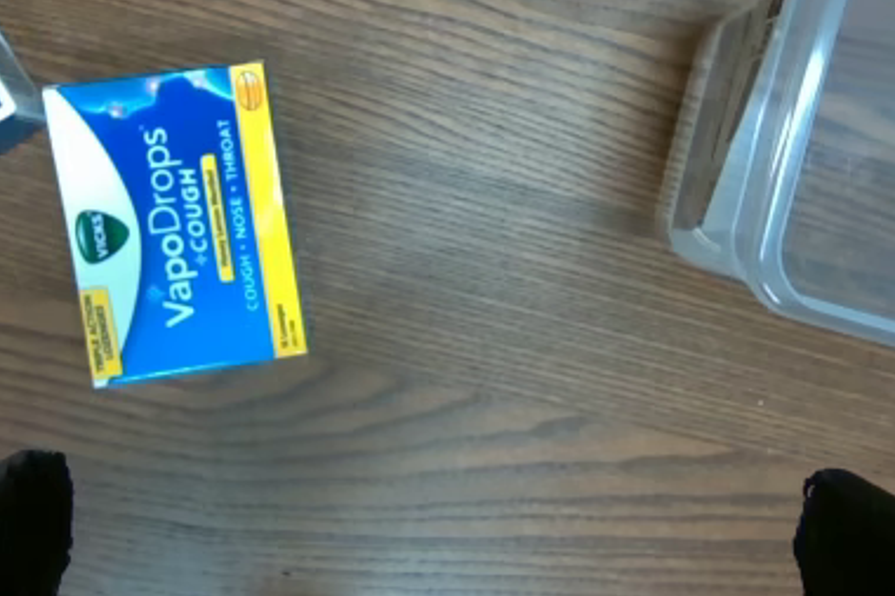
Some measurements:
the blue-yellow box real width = 78 millimeters.
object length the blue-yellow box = 110 millimeters.
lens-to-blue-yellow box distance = 279 millimeters.
